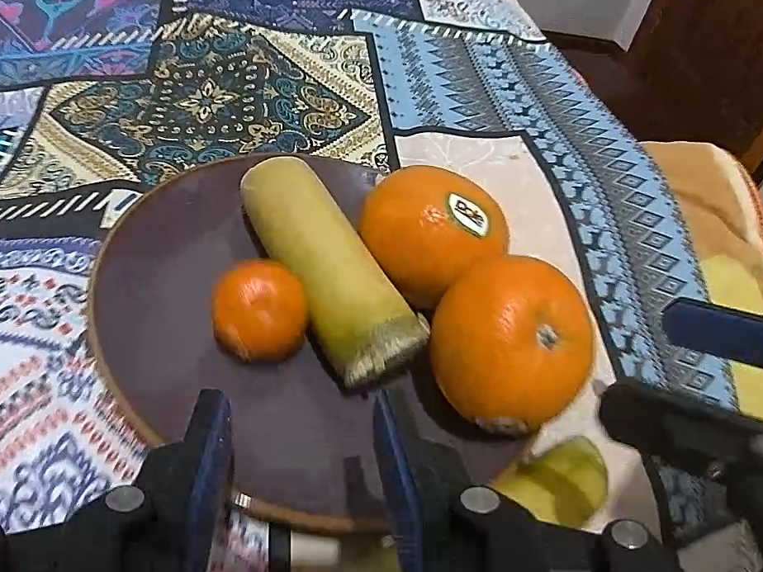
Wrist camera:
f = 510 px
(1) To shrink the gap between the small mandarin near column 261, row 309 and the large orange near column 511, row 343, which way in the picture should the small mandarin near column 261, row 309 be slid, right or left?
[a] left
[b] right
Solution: [b]
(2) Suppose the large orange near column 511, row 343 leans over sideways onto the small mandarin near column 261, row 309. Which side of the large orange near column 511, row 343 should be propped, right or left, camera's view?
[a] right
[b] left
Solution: [b]
